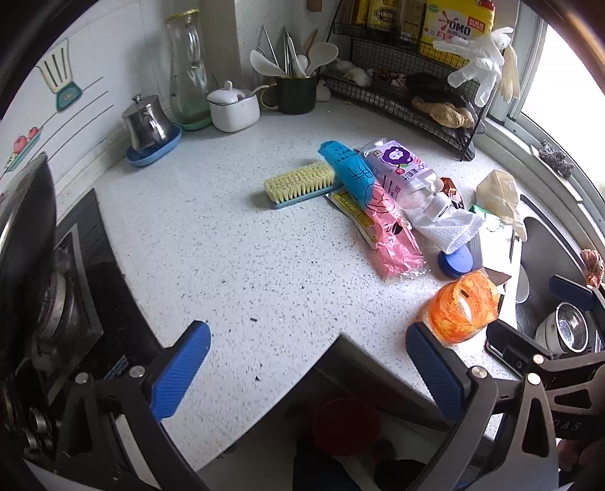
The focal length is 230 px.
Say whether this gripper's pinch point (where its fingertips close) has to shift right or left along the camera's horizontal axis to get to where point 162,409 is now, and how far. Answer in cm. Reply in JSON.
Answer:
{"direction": "left", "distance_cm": 5.2}

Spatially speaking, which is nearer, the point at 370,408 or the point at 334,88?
the point at 334,88

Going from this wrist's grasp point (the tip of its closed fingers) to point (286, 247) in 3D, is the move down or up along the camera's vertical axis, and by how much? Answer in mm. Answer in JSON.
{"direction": "up", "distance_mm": 41}

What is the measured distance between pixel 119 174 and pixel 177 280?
311mm

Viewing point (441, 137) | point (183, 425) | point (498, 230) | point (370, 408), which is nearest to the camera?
point (183, 425)

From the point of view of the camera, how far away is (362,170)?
0.26 meters

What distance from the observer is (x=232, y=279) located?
22.5 cm

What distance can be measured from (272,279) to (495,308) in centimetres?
22.2

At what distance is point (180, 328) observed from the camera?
0.644 feet

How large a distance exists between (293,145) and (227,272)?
23.6 cm

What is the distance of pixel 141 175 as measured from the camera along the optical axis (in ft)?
1.04

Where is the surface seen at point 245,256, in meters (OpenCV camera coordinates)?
(-0.064, 0.004, 0.240)

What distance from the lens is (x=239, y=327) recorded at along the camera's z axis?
0.20 metres

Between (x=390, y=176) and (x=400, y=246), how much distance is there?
89 mm

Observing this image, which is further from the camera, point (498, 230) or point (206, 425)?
point (498, 230)

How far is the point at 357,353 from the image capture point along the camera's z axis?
0.20m

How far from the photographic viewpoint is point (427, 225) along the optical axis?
251 mm

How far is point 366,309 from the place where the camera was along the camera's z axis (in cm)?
21.3

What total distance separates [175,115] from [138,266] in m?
0.32

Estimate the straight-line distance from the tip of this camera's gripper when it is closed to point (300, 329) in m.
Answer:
0.08

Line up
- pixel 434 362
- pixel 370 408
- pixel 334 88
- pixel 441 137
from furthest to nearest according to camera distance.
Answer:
pixel 370 408, pixel 334 88, pixel 441 137, pixel 434 362

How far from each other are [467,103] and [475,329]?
1.404ft

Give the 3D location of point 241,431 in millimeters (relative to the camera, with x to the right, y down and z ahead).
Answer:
(-57, 157, 151)

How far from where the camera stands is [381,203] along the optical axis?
241mm

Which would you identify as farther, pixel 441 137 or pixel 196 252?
pixel 441 137

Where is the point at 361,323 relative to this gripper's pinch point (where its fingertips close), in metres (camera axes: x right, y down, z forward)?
(0.052, 0.031, 0.075)

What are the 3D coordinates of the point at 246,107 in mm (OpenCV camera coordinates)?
(-105, -256, 336)
